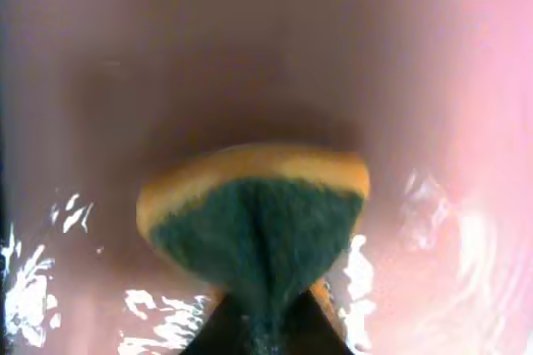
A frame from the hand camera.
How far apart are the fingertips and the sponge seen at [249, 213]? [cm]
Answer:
3.1 centimeters
